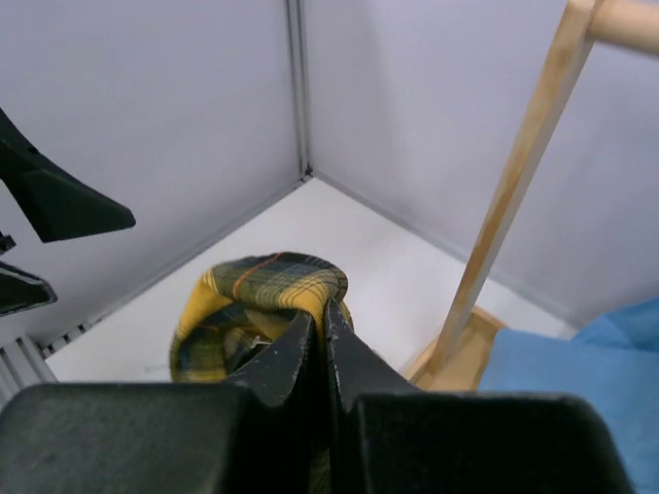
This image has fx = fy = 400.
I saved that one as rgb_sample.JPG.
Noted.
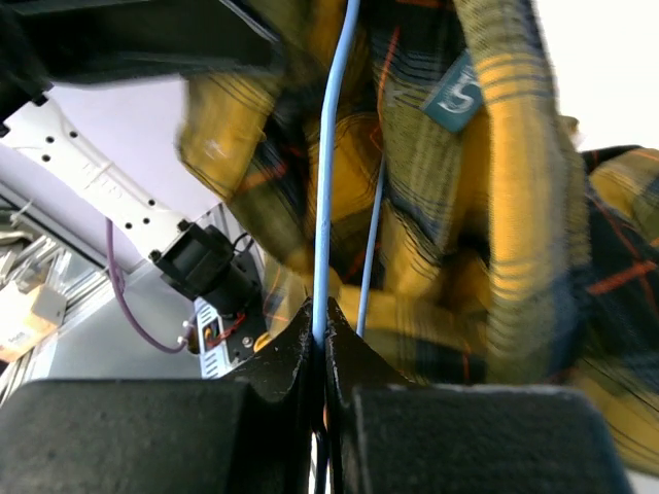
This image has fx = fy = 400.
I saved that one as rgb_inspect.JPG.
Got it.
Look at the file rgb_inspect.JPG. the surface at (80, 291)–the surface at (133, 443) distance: 1011 mm
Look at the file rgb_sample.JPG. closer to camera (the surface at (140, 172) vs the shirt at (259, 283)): The shirt at (259, 283)
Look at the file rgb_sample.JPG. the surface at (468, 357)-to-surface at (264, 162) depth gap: 276 mm
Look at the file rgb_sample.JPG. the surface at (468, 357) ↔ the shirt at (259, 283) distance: 627 mm
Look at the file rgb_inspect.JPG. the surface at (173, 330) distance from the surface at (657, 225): 603 mm
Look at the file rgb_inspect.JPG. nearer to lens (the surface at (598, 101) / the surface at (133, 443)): The surface at (133, 443)
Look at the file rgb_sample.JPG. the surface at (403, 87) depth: 750 mm
